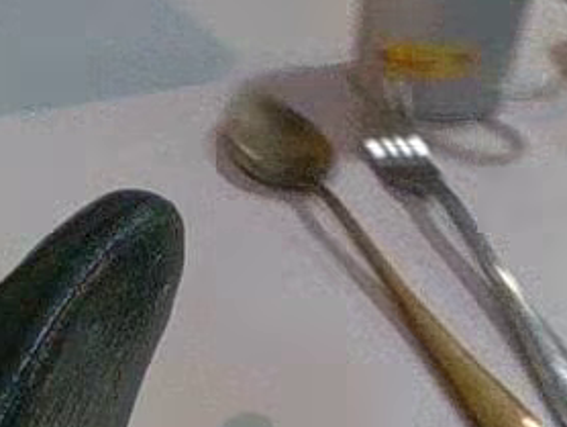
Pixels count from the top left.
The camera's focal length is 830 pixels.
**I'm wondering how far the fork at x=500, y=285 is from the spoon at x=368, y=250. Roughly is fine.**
About 5cm.

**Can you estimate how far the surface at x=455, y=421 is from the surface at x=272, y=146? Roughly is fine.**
About 15cm.

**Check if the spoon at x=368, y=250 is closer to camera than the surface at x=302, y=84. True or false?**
True.

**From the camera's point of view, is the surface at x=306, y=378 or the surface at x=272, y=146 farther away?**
The surface at x=272, y=146.

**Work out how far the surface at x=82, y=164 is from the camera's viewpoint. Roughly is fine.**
About 32cm.

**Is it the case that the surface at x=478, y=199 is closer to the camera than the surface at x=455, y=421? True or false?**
False.

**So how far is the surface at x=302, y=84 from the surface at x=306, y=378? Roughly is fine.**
About 19cm.

